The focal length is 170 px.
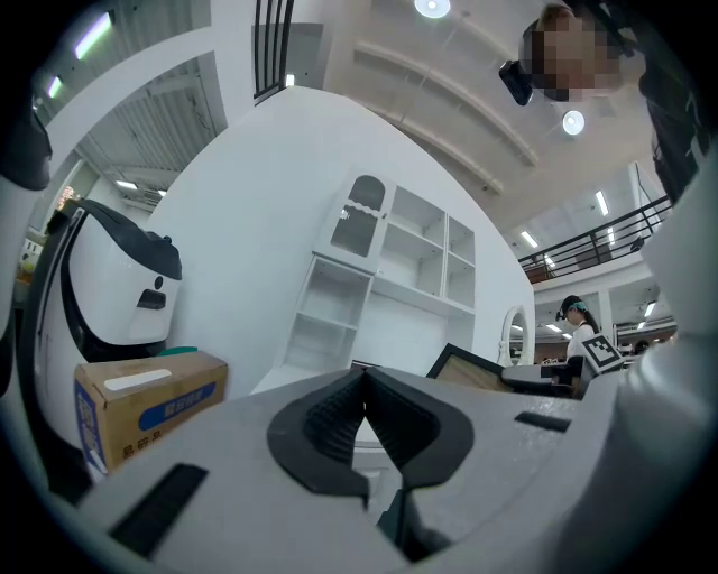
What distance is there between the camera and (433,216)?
3.700ft

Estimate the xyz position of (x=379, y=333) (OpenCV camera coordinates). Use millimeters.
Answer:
(119, 292, 1000)

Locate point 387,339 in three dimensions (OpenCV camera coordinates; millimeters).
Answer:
(169, 330, 1006)

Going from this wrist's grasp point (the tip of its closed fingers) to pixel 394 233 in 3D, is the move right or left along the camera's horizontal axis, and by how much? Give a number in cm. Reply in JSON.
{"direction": "right", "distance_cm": 19.3}

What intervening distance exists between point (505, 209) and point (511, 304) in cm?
421.1

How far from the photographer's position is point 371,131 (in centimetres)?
145.5

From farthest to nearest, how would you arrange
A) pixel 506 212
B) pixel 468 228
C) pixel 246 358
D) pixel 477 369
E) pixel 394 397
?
pixel 506 212, pixel 468 228, pixel 246 358, pixel 477 369, pixel 394 397

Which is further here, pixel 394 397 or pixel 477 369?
pixel 477 369

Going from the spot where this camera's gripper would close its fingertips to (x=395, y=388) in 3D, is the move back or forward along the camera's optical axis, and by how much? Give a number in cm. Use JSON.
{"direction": "back", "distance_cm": 2.9}

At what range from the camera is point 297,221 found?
1.006 meters

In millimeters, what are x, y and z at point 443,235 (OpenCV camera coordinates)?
(543, -322, 1015)

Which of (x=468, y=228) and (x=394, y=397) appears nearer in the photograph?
(x=394, y=397)

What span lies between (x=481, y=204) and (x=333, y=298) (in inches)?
212.61

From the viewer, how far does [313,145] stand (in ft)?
3.927

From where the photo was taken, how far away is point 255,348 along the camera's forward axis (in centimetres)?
77.3

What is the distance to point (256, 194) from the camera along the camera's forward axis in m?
0.972

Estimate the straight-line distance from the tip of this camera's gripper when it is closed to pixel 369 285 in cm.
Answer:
66.8

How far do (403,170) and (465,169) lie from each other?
158.89 inches

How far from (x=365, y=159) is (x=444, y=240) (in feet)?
3.315

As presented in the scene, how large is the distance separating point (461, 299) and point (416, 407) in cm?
119.5

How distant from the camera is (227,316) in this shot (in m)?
0.773

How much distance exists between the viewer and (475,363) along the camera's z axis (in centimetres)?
24.0

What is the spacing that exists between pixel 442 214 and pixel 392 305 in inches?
28.98

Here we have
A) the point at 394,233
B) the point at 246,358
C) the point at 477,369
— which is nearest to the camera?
the point at 477,369

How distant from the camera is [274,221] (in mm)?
965

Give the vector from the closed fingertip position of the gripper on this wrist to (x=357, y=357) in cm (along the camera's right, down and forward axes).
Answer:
(-2.4, 35.9, 82.1)

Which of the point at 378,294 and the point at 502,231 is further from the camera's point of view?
the point at 502,231
